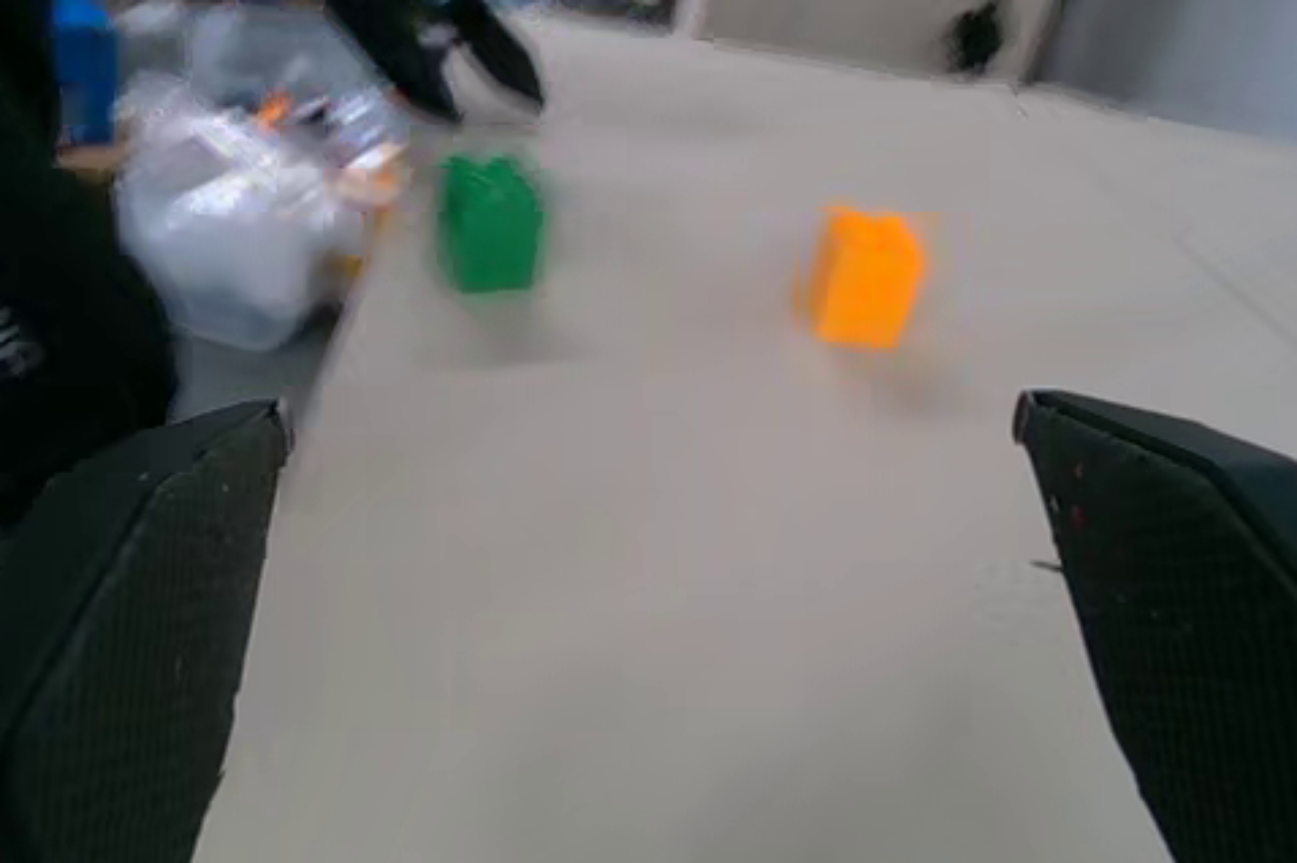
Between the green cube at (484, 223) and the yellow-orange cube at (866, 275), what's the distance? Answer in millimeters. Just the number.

133

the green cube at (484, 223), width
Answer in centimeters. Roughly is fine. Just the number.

4

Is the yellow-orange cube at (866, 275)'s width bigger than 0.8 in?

yes

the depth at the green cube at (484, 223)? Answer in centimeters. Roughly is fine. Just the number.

36

